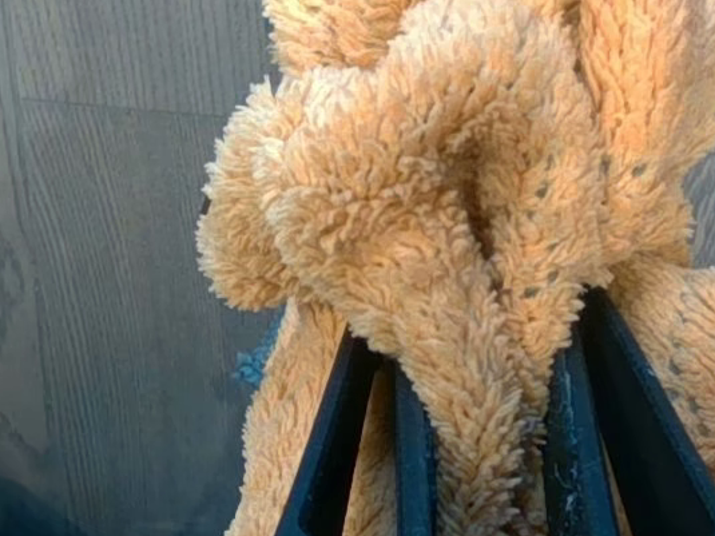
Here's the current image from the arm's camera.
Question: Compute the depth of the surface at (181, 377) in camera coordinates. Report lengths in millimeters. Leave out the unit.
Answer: 498

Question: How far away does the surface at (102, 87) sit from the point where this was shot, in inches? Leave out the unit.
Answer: 17.3

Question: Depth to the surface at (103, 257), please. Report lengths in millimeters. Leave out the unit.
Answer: 475

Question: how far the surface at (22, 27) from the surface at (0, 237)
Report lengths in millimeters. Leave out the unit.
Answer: 114

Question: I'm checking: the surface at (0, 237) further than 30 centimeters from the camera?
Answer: yes

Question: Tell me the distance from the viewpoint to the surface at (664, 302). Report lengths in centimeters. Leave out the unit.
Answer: 12.5

